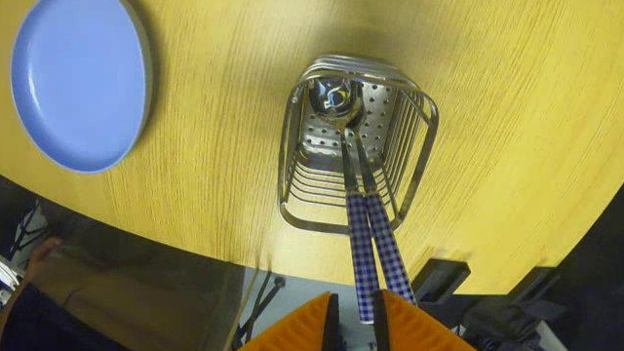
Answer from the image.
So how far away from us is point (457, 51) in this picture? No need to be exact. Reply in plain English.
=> That's 0.22 m.
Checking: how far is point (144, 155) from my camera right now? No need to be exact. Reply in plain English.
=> Around 0.29 m.
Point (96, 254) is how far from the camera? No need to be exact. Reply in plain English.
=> I'd estimate 0.41 m.
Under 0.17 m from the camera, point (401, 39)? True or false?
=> False.
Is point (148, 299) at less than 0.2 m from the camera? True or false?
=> False.
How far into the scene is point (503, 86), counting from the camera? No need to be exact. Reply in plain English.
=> Somewhere near 0.23 m.
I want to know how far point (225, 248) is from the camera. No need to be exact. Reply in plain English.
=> Maybe 0.35 m.
